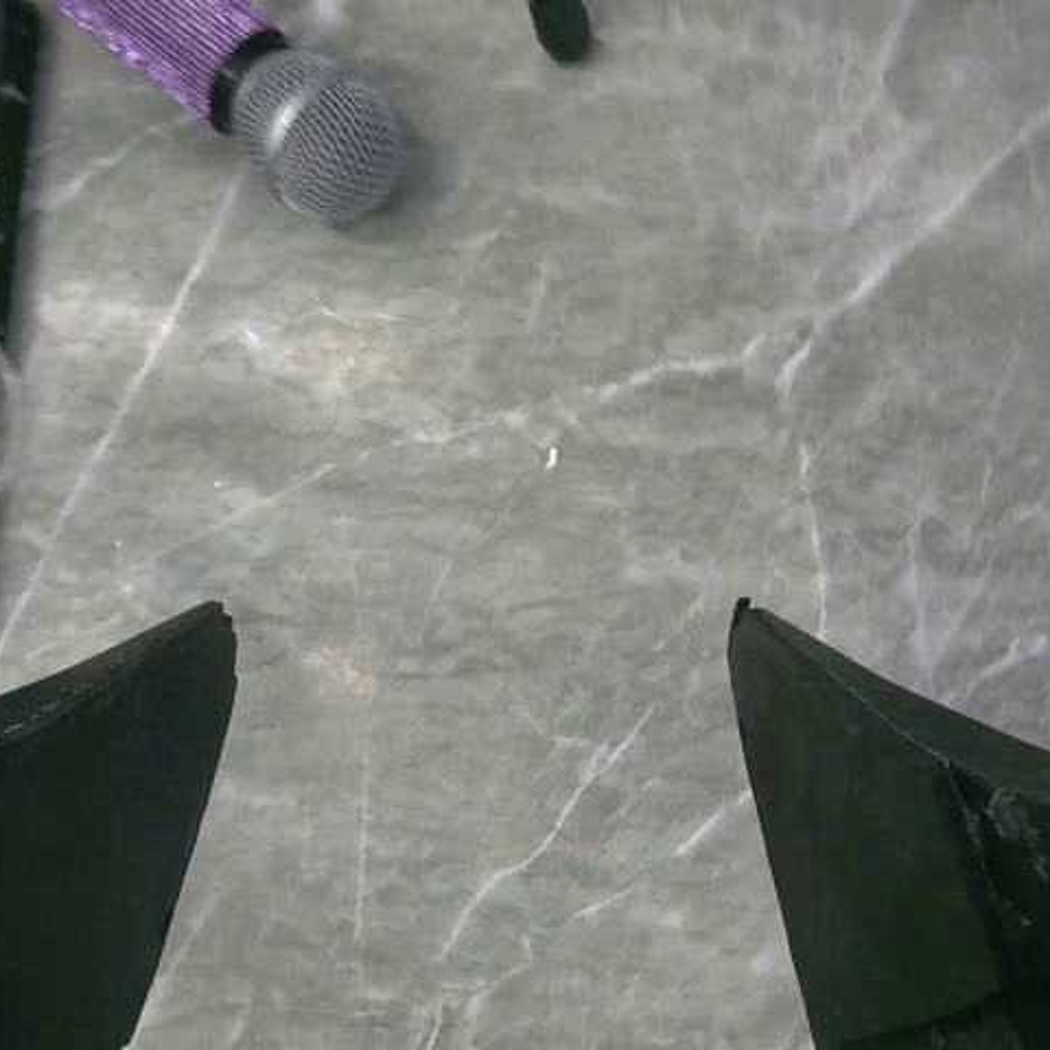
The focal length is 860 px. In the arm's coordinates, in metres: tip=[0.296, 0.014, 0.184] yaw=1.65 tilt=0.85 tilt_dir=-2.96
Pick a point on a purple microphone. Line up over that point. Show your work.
Purple microphone: pixel (322, 132)
Going straight down, the gripper lands at: (555, 553)
Error right in the picture ≈ -0.072 m
Error up in the picture ≈ 0.138 m
Picture right, in the arm's axes = (cos(yaw), sin(yaw)) = (cos(1.65), sin(1.65)) = (-0.079, 0.997)
Picture up, in the arm's axes = (-sin(yaw), cos(yaw)) = (-0.997, -0.079)
Move = error right × picture right + error up × picture up = -0.072 × (-0.079, 0.997) + 0.138 × (-0.997, -0.079) = (-0.132, -0.083) m
Goal = tip + move = (0.296, 0.014) + (-0.132, -0.083) = (0.164, -0.069) m
Distance to move = √((-0.132)² + (-0.083)²) = 0.156 m
Lined up before moving (within 0.02 m)? 0.156 ≥ 0.02, so no
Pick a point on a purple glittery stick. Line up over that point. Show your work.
Purple glittery stick: pixel (176, 42)
Going straight down, the gripper lands at: (555, 553)
Error right in the picture ≈ -0.125 m
Error up in the picture ≈ 0.172 m
Picture right, in the arm's axes = (cos(yaw), sin(yaw)) = (cos(1.65), sin(1.65)) = (-0.079, 0.997)
Picture up, in the arm's axes = (-sin(yaw), cos(yaw)) = (-0.997, -0.079)
Move = error right × picture right + error up × picture up = -0.125 × (-0.079, 0.997) + 0.172 × (-0.997, -0.079) = (-0.162, -0.138) m
Goal = tip + move = (0.296, 0.014) + (-0.162, -0.138) = (0.134, -0.124) m
Distance to move = √((-0.162)² + (-0.138)²) = 0.213 m
Lined up before moving (within 0.02 m)? 0.213 ≥ 0.02, so no
